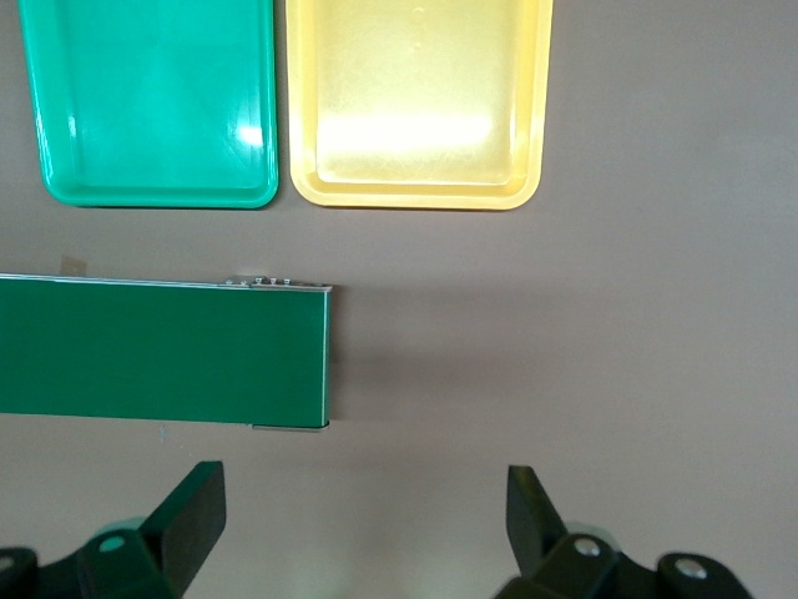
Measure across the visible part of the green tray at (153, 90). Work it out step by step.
True size ≈ 25.0 cm
Opposite edges: (33, 104), (274, 104)
Size in the image = 274 - 33 = 241 px
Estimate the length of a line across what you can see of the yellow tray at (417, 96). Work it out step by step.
True size ≈ 26.4 cm
Opposite edges: (289, 104), (544, 104)
Size in the image = 544 - 289 = 255 px
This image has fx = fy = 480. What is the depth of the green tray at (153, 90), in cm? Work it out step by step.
Depth = focal length · true size / size in the image = 480 · 25.0 / 241 = 49.8 cm
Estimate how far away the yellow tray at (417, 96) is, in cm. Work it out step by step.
Depth = focal length · true size / size in the image = 480 · 26.4 / 255 = 49.7 cm
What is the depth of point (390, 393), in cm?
58.4
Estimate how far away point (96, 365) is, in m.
0.504
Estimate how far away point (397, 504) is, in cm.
61.4
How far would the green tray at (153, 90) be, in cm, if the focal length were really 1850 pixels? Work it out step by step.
Depth = focal length · true size / size in the image = 1850 · 25.0 / 241 = 191.9 cm
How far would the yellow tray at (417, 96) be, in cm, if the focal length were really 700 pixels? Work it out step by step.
Depth = focal length · true size / size in the image = 700 · 26.4 / 255 = 72.5 cm
